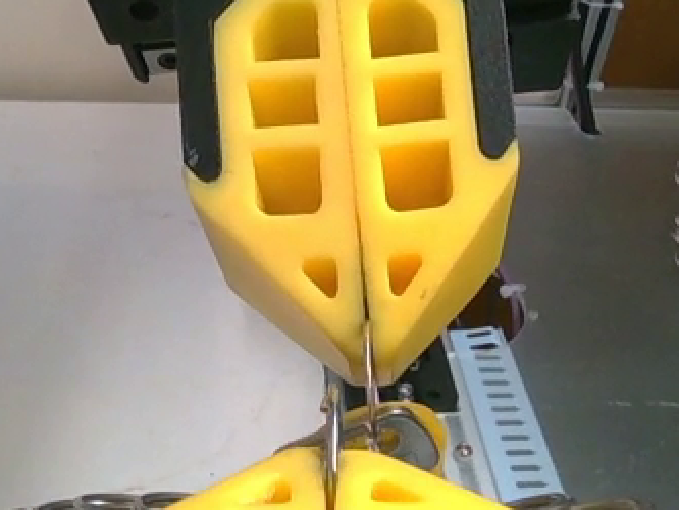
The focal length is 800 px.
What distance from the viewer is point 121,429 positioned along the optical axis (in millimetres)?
482

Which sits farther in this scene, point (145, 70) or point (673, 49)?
point (673, 49)

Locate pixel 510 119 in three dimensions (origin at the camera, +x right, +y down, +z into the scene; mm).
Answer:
(26, -20, 119)

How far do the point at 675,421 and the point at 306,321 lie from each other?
1.558 feet

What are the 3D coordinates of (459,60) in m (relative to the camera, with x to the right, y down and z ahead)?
(0.018, -0.030, 0.121)

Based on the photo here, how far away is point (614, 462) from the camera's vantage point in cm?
49.9

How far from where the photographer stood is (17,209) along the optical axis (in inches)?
24.73

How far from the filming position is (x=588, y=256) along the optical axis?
2.129 ft

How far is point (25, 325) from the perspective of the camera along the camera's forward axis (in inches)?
21.17

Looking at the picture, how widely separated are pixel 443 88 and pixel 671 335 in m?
0.524

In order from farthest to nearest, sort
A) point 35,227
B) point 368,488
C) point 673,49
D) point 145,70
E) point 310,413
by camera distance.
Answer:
point 673,49
point 35,227
point 310,413
point 145,70
point 368,488

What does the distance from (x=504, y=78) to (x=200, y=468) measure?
1.282 ft

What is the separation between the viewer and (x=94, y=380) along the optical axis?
509 millimetres

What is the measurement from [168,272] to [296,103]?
482 mm

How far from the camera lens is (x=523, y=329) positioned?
57.9 cm

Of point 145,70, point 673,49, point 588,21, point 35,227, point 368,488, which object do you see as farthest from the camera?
point 673,49

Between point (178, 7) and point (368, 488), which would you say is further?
point (178, 7)

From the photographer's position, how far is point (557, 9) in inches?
6.58

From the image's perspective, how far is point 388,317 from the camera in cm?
11.6

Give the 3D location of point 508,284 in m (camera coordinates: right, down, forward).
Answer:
(0.126, 0.021, 0.605)

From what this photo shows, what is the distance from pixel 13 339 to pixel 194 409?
0.441 ft

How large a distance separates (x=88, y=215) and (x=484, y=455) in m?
0.352

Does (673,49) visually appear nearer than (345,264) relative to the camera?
No
